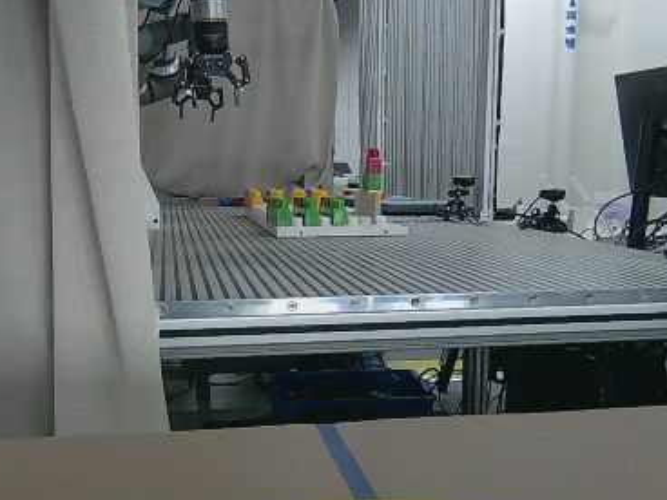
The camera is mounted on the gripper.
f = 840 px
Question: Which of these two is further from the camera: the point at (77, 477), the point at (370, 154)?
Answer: The point at (370, 154).

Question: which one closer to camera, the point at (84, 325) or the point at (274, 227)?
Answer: The point at (84, 325).

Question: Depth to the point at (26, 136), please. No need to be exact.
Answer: ~37 inches.

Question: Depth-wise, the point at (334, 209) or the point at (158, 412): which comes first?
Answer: The point at (158, 412).

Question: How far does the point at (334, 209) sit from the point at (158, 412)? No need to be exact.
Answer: ~40 inches.

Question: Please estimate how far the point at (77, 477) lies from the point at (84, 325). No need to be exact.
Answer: ~22 inches.

